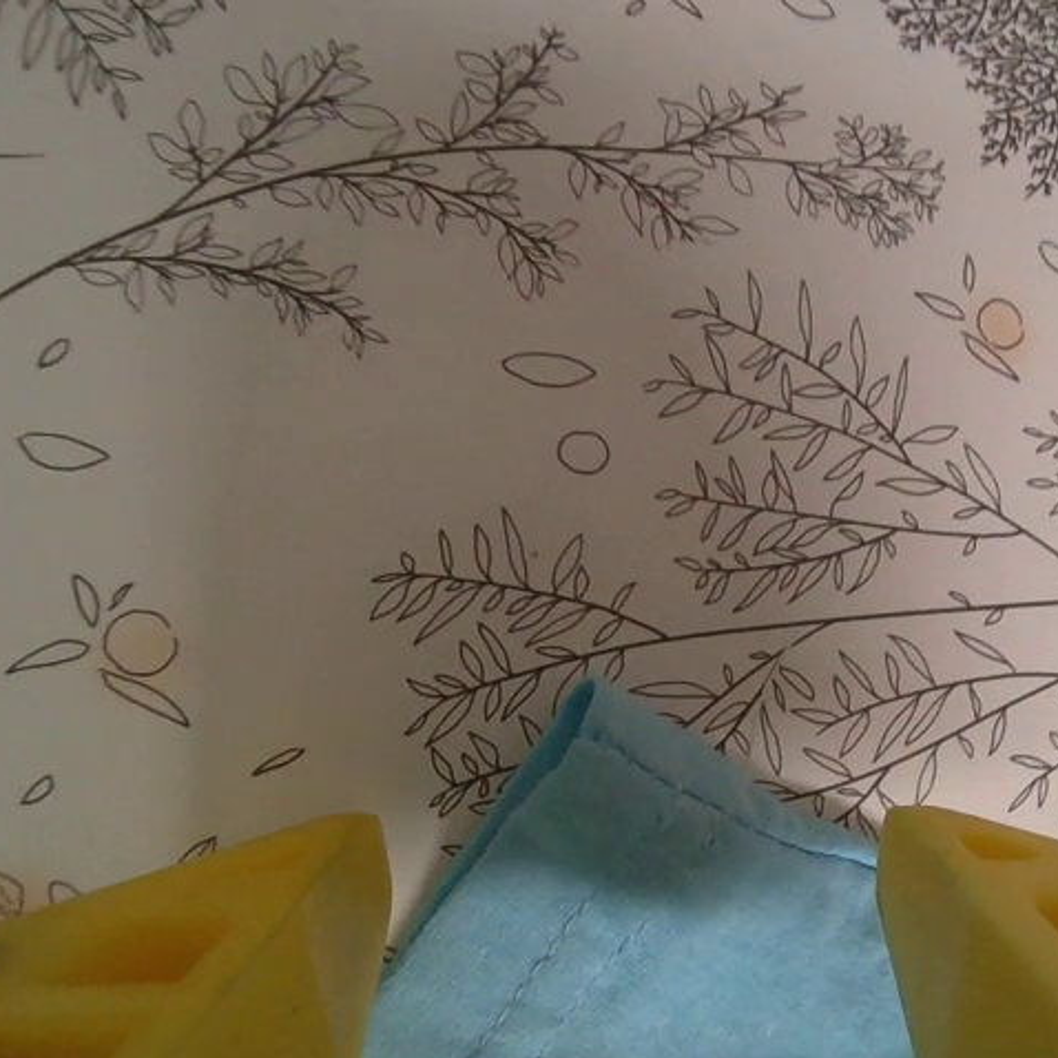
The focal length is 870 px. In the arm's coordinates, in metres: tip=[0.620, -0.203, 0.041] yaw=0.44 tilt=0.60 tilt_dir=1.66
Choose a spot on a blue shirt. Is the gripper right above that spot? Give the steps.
Blue shirt: pixel (642, 908)
Where the gripper would land: (612, 824)
Error right in the image ≈ 0.004 m
Error up in the image ≈ -0.011 m
Image right, in the arm's axes = (cos(yaw), sin(yaw)) = (cos(0.44), sin(0.44)) = (0.905, 0.426)
Image up, in the arm's axes = (-sin(yaw), cos(yaw)) = (-0.426, 0.905)
Move = error right × image right + error up × image up = 0.004 × (0.905, 0.426) + (-0.011) × (-0.426, 0.905) = (0.008, -0.008) m
New position = tip + move = (0.620, -0.203) + (0.008, -0.008) = (0.628, -0.211) m
Length of the move = √(0.008² + (-0.008)²) = 0.011 m
Lined up (within 0.02 m)? 0.011 < 0.02, so yes
